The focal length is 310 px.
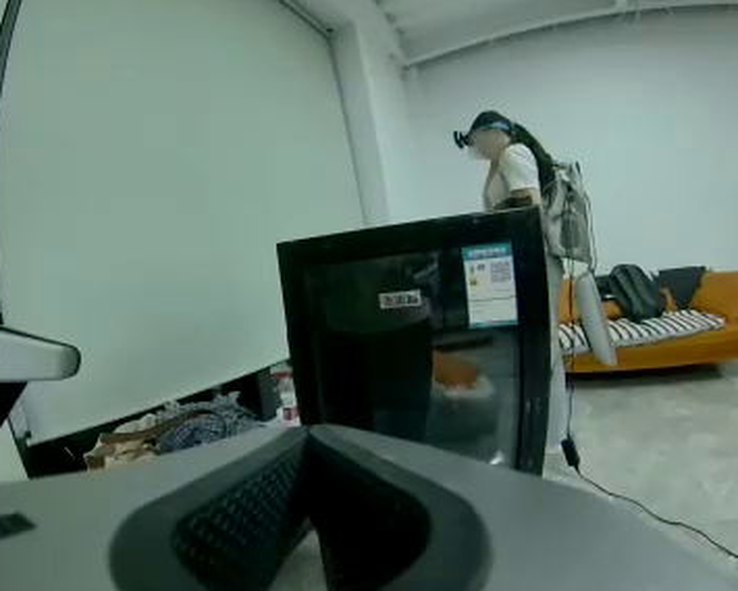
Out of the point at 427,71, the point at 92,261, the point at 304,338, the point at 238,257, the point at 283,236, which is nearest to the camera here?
the point at 304,338

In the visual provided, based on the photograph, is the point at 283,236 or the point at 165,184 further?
the point at 283,236

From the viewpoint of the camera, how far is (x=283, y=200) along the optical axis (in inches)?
51.09

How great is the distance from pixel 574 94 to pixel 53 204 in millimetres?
3203

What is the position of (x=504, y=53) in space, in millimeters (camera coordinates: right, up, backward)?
(1232, 2008, -2204)

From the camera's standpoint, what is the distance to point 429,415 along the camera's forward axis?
46.5 cm

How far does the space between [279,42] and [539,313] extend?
172.6 cm

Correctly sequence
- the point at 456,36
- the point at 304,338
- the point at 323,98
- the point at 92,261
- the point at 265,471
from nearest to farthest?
1. the point at 265,471
2. the point at 304,338
3. the point at 92,261
4. the point at 323,98
5. the point at 456,36

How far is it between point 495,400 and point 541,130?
8.574 ft

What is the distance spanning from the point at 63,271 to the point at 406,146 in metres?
2.267

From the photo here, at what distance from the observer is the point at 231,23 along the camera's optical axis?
1.015 meters

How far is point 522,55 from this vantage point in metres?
2.149

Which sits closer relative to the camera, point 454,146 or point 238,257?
point 238,257

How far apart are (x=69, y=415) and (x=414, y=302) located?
911mm

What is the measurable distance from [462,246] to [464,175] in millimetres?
2447

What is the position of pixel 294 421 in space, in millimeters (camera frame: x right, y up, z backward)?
(-275, -488, -1145)

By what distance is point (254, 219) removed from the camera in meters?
1.149

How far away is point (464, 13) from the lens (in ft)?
6.706

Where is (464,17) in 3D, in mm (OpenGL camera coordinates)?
(910, 2300, -2099)

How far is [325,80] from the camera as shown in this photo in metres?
1.635

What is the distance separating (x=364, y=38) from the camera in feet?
5.799

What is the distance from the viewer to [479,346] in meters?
0.432

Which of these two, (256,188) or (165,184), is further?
(256,188)
